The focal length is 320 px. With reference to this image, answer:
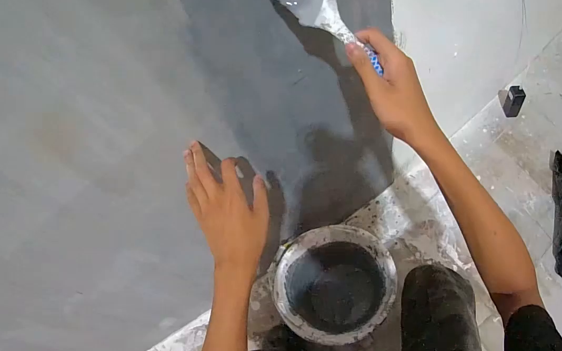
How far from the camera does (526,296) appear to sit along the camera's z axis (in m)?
0.28

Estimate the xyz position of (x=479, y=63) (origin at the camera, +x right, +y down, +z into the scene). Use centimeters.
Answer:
(72.7, -41.4, 96.7)

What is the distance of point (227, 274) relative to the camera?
0.39m

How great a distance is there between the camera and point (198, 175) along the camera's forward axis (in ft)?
1.42

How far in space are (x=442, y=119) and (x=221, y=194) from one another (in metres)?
0.87

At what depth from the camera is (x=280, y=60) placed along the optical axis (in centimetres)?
44.2

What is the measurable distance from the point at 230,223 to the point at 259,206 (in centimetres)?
5.1

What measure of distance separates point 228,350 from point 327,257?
0.64 meters

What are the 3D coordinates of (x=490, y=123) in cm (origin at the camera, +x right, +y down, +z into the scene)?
(72.7, -18.6, 94.1)

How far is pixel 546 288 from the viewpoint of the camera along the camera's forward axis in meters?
0.66

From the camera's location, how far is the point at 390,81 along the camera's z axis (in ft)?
1.06

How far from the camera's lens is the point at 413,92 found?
32.4cm

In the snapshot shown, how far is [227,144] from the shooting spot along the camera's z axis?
0.50 m

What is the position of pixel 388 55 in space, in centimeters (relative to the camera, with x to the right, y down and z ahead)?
(11.6, -13.0, 32.1)

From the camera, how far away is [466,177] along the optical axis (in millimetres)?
323

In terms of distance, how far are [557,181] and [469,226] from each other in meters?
0.79

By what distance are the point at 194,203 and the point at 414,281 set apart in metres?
0.50

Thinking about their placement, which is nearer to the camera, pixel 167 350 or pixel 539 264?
pixel 539 264

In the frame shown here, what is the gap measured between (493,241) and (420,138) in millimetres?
151
